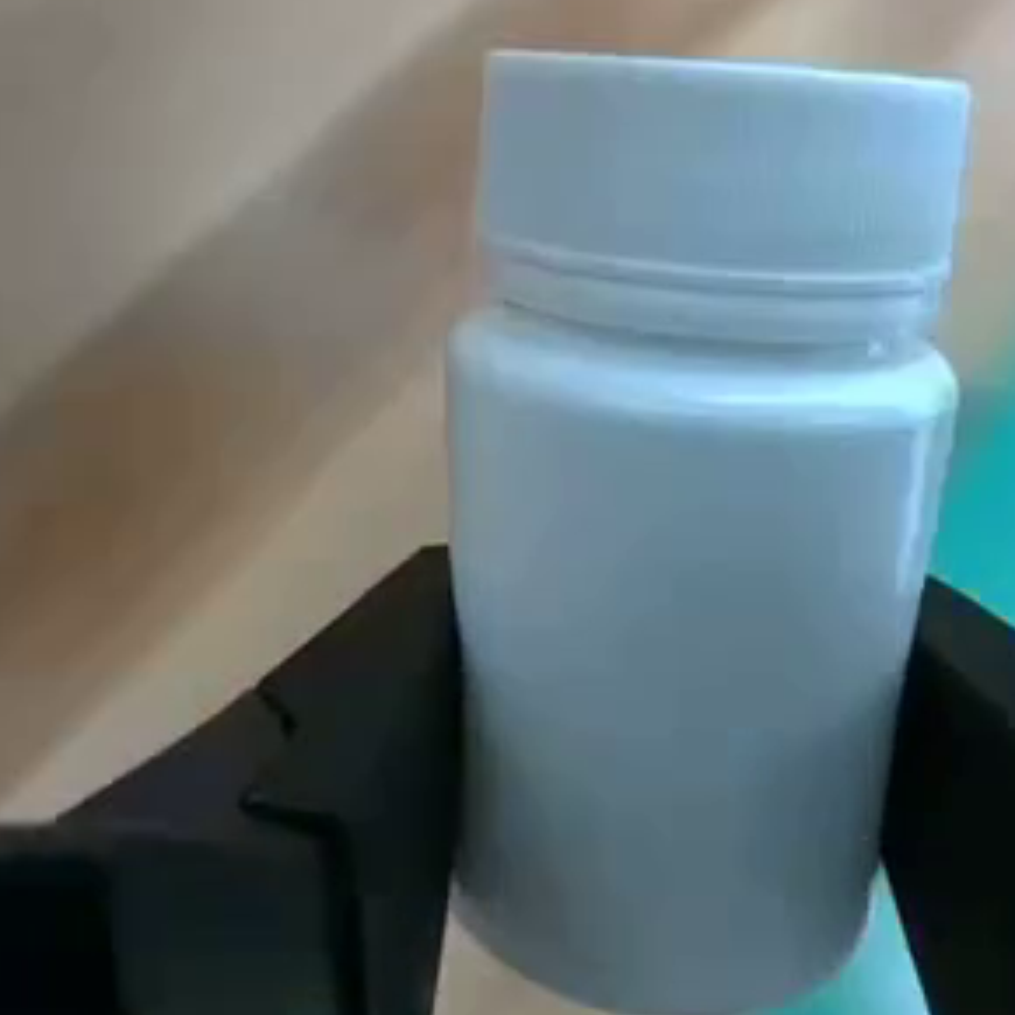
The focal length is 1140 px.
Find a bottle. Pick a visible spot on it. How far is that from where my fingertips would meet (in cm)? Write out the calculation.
Where the fingertips would meet: at (672, 614), depth: about 11.0 cm
Bottle: at (705, 386), depth: about 7.3 cm
Ahead = object depth - fingertip depth = 7.3 - 11.0 = -3.7 cm
Right of the fingertips: about -0.1 cm
Down from the fingertips: about -2.1 cm
Straight-line distance = sqrt(ahead^2 + right^2 + down^2) = sqrt((-3.7)^2 + (-0.1)^2 + (-2.1)^2) = 4.3 cm
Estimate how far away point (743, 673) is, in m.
0.077
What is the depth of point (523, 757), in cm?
8.3
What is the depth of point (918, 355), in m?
0.080
